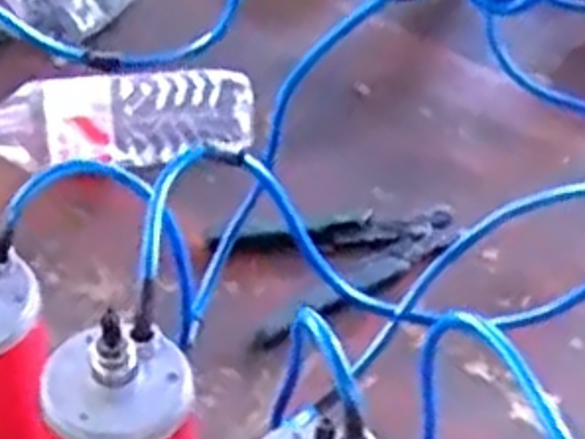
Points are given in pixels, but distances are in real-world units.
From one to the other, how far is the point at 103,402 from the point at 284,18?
0.59 meters

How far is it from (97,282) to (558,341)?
1.032 ft

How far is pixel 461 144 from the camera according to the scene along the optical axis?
100.3 centimetres

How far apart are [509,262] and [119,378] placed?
0.40m

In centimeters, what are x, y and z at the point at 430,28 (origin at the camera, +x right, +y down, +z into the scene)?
(12.2, -17.2, 115.5)

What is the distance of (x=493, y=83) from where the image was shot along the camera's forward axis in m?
1.00

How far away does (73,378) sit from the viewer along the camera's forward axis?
58.7 centimetres

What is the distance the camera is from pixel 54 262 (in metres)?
0.88

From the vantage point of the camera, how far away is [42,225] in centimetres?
87.6

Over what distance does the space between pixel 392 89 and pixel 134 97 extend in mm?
228

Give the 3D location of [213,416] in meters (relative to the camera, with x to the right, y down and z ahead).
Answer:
(-0.051, 0.128, 0.809)

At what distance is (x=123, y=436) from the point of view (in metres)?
0.59

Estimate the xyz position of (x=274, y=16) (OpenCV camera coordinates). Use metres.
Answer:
(-0.017, -0.178, 1.109)

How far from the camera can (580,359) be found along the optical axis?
2.763 ft

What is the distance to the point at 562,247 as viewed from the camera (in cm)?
90.0

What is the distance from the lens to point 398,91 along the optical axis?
103.2 cm

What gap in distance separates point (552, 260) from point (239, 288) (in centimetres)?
21.9
